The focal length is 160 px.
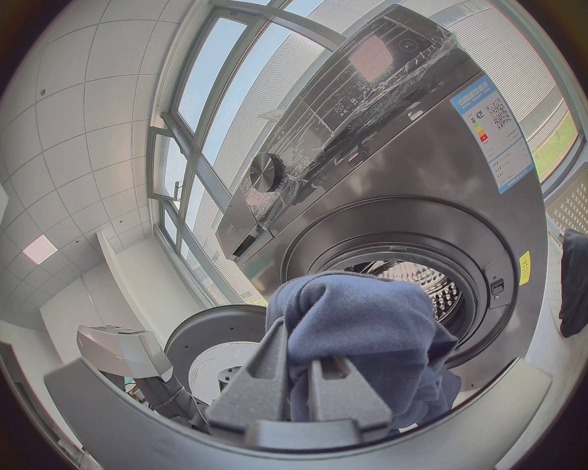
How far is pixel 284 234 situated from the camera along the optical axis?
0.893 feet

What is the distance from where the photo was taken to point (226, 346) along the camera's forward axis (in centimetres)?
30.1

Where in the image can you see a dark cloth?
(572, 282)

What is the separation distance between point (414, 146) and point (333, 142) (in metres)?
0.085

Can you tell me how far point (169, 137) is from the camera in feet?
5.169

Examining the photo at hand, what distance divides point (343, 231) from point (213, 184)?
1.551m

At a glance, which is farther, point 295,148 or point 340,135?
point 295,148

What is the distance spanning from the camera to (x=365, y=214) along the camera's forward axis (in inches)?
7.50

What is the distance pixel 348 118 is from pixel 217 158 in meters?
1.644

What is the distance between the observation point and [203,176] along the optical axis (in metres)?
1.390

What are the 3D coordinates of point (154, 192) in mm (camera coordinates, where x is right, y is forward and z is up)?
(-2450, 2165, 739)

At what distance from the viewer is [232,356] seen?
0.290 m

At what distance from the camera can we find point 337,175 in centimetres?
18.0

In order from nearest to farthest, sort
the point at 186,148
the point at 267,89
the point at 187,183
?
the point at 267,89, the point at 186,148, the point at 187,183

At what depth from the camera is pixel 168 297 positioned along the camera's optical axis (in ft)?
9.100

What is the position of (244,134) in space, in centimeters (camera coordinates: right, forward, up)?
(-40.1, 112.6, 80.8)

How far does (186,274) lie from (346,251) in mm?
3925

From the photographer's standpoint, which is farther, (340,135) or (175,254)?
(175,254)
